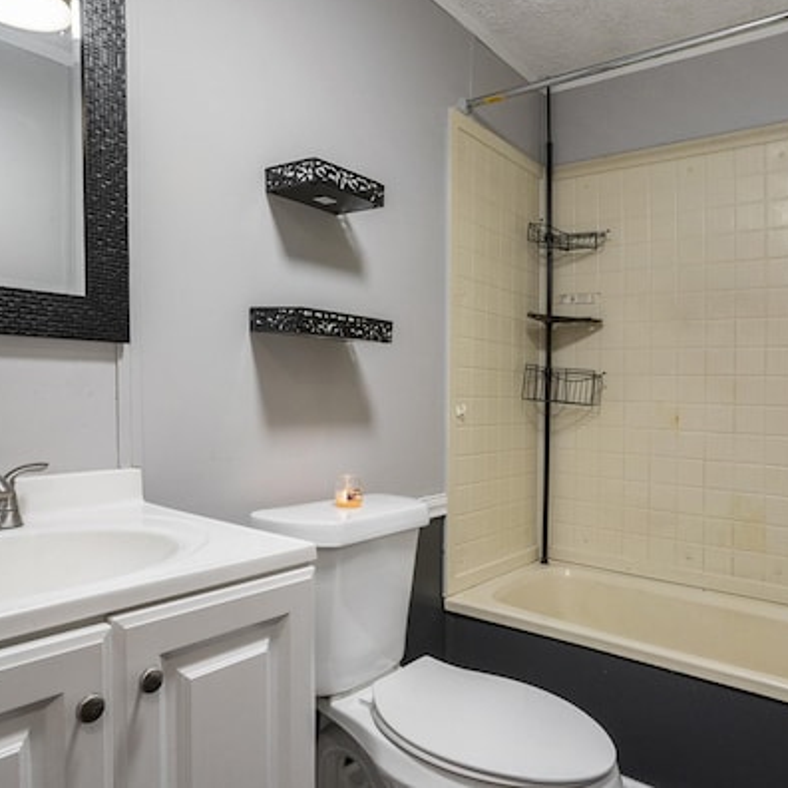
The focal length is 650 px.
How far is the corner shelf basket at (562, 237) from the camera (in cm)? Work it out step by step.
Edge pixels: (526, 232), (605, 242)
True span ≈ 33.5 cm
Apparent span = √((605 − 526)² + (242 − 232)²) = 80 px
Distance from the camera = focal length × true span / apparent span = 650 × 33.5 / 80 = 272.2 cm
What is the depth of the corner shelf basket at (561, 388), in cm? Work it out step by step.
Edge pixels: (522, 382), (603, 389)
True span ≈ 34.1 cm
Apparent span = √((603 − 522)² + (389 − 382)²) = 81 px
Distance from the camera = focal length × true span / apparent span = 650 × 34.1 / 81 = 273.6 cm
